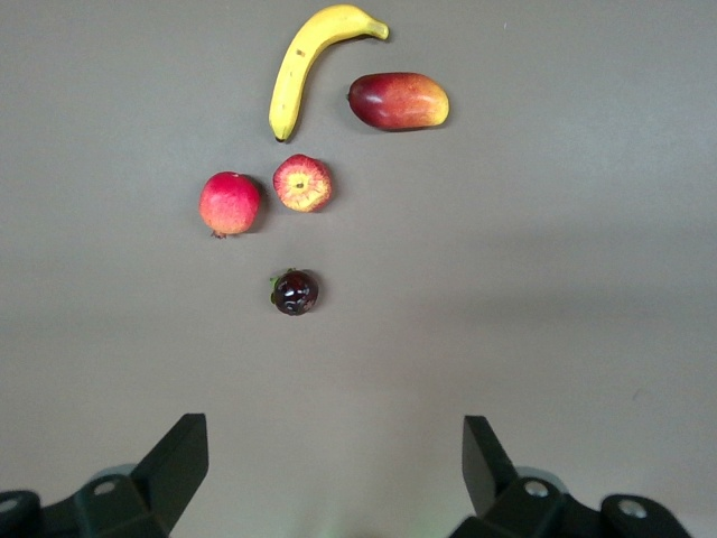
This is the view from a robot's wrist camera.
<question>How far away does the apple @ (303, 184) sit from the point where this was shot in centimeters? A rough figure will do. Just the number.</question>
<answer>53</answer>
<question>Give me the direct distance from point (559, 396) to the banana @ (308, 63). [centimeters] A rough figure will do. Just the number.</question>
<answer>56</answer>
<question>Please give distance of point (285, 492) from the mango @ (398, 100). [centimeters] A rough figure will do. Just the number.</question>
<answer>60</answer>
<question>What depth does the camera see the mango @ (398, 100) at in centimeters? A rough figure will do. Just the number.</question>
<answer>51</answer>
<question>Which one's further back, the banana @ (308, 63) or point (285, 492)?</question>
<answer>point (285, 492)</answer>
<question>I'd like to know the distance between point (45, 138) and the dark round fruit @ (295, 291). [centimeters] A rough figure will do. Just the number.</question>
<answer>41</answer>
